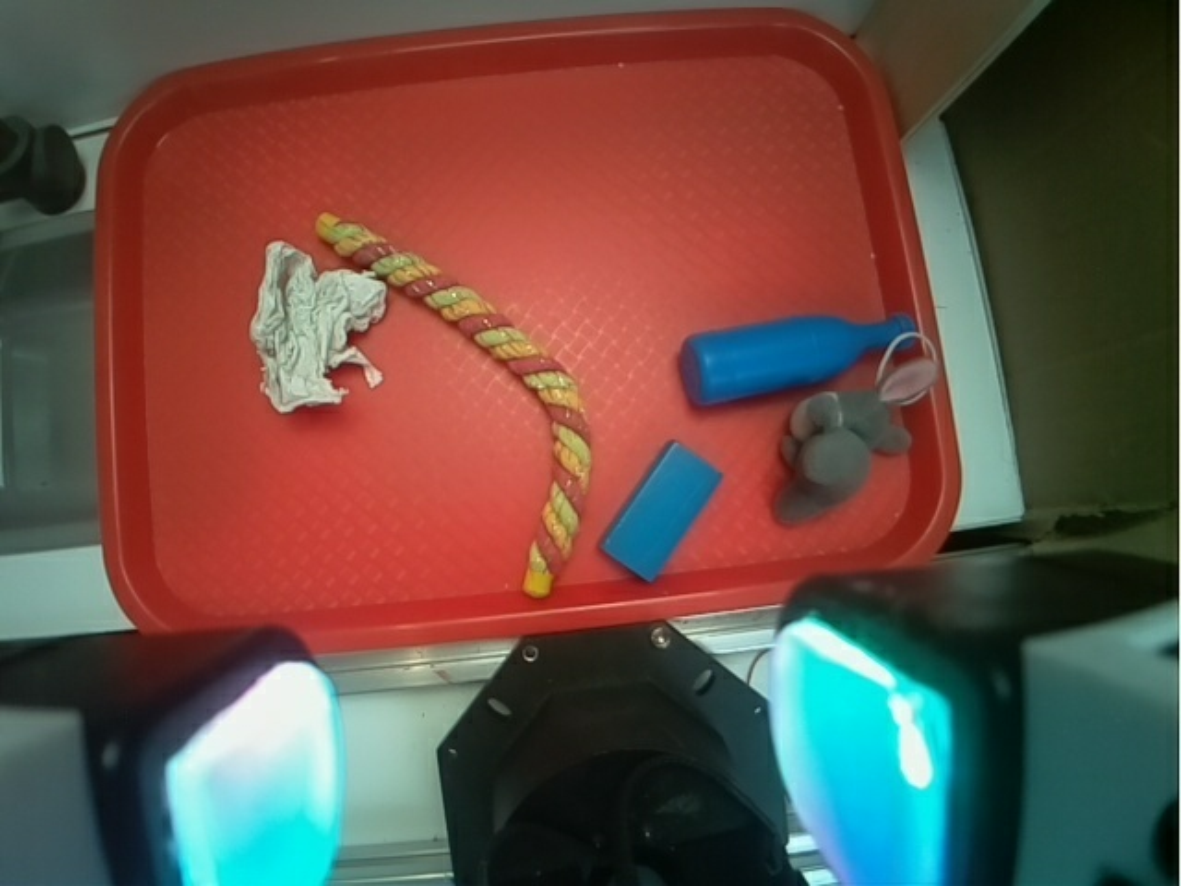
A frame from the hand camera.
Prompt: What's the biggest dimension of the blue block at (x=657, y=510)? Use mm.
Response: Roughly 61mm.

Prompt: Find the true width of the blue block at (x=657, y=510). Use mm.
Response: I'd say 32mm.

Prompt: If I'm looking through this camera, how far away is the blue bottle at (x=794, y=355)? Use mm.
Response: Close to 275mm.

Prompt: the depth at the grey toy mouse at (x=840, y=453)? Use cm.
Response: The camera is 26.7cm from the grey toy mouse at (x=840, y=453).

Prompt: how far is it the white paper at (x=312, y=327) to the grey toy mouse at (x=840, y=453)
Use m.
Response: Around 0.244m.

